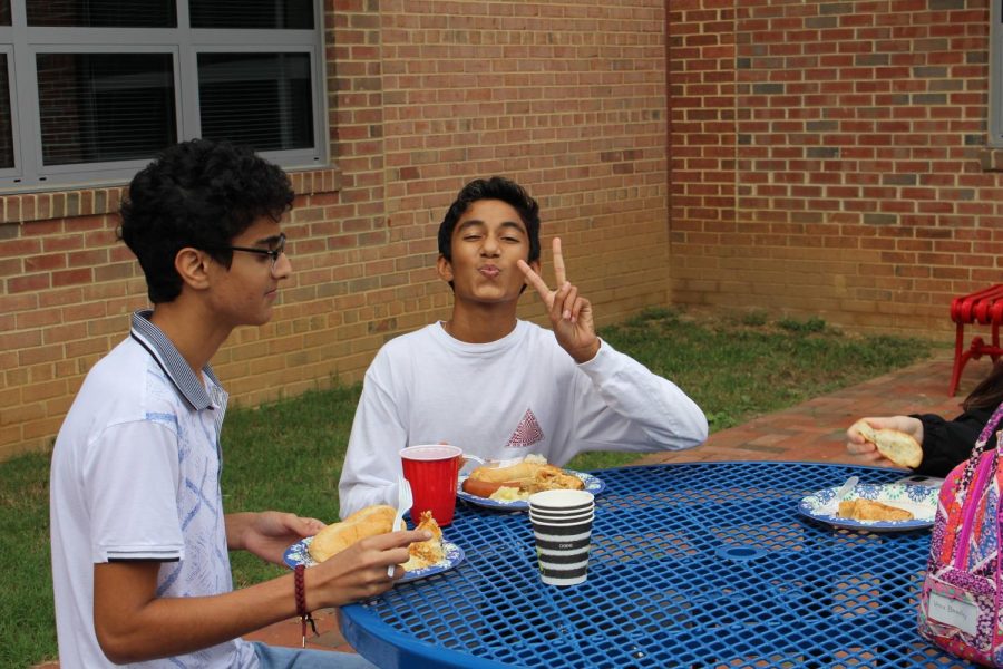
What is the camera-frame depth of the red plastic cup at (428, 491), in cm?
289.5
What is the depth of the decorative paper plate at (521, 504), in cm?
309.2
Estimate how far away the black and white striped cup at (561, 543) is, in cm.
256.8
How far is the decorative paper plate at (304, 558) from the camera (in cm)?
270.3
